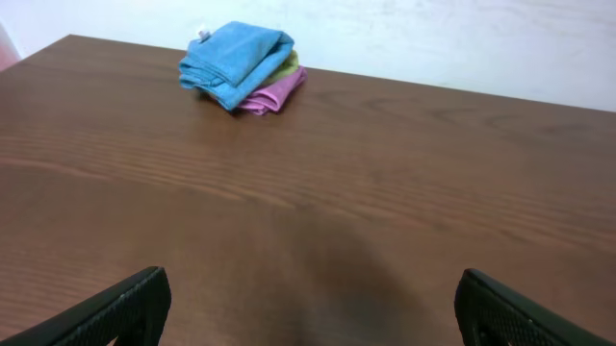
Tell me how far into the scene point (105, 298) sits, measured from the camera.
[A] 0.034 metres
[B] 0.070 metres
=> [B]
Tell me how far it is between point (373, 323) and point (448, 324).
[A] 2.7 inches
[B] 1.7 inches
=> [A]
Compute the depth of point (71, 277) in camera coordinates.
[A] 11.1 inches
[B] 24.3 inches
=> [A]
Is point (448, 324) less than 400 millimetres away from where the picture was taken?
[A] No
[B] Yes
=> [B]
